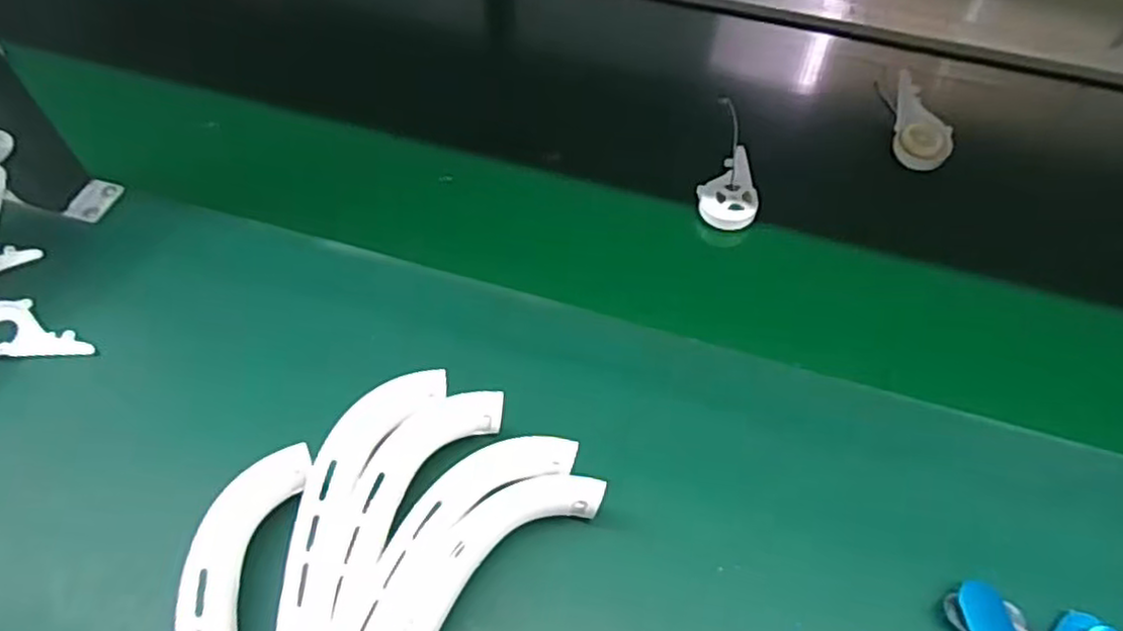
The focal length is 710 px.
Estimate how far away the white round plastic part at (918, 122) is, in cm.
60.3
